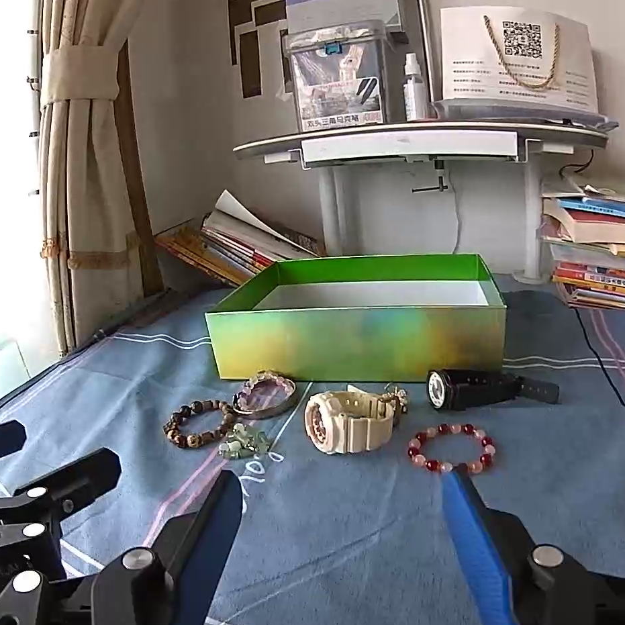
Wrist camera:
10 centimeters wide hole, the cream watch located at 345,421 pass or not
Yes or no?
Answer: Yes.
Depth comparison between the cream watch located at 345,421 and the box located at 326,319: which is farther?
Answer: box
